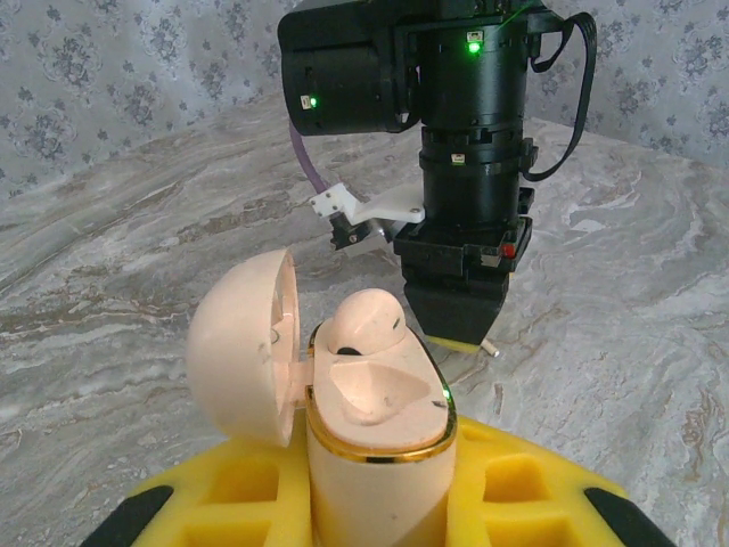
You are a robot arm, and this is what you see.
Operator: Give the 3D distance separating the surface at (x=464, y=84) and the surface at (x=350, y=98). Use a full sentence.
Robot: distance from the surface at (x=464, y=84) to the surface at (x=350, y=98) is roughly 5.6 cm
Operator: How far from the surface at (x=550, y=351) is the surface at (x=686, y=301)? Use a full sentence.
Robot: The distance from the surface at (x=686, y=301) to the surface at (x=550, y=351) is 14.1 cm.
Operator: From where this photo was taken, how far away is the surface at (x=302, y=398)? Use a full sentence.
Robot: The distance between the camera and the surface at (x=302, y=398) comes out to 6.8 cm.
Operator: Is the surface at (x=686, y=301) nearer than 80 cm to the camera or not?
Robot: Yes.
